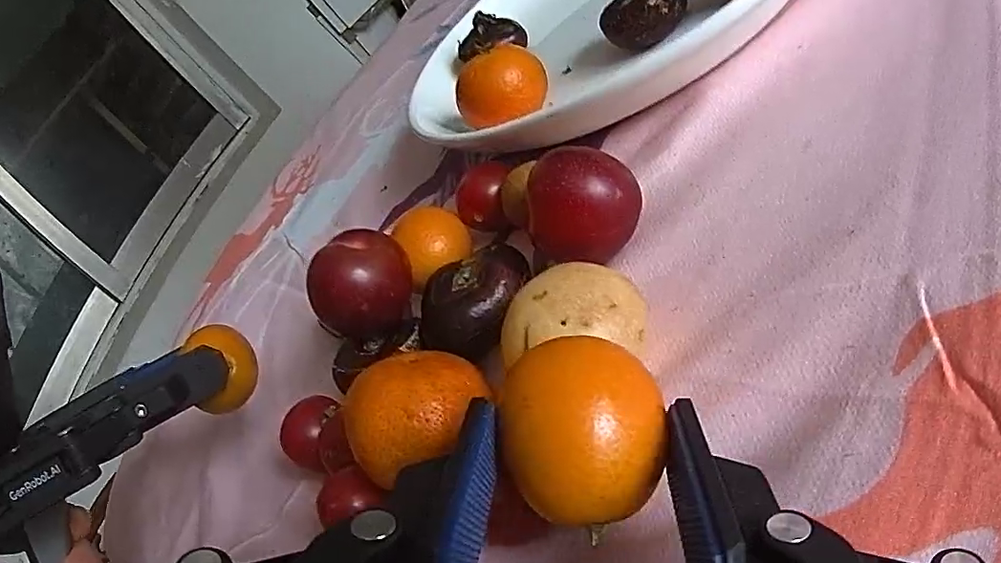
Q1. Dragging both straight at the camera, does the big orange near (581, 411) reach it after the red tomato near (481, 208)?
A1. no

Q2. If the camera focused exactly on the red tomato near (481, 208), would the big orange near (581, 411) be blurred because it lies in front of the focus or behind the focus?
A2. in front of the focus

